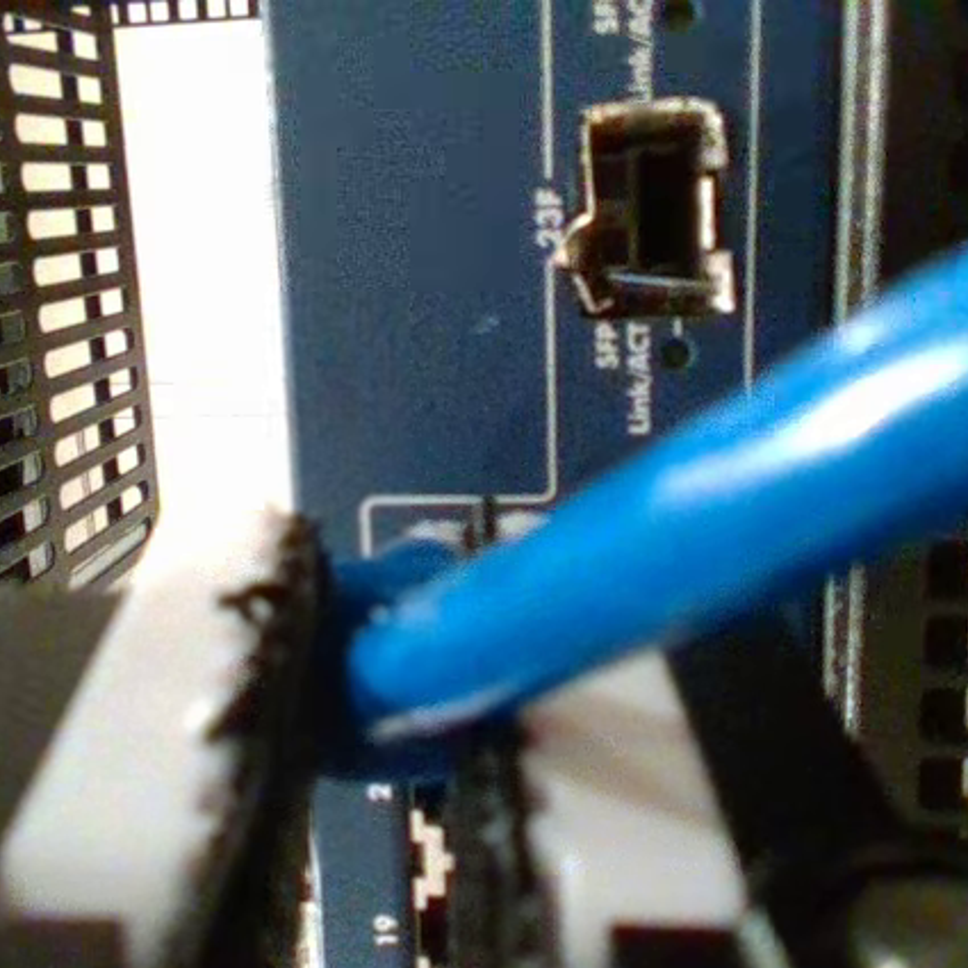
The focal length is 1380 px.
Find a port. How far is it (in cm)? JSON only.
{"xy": [641, 251], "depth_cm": 10.7}
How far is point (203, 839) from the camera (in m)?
0.067
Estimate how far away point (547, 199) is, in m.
0.107
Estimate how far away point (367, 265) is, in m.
0.110
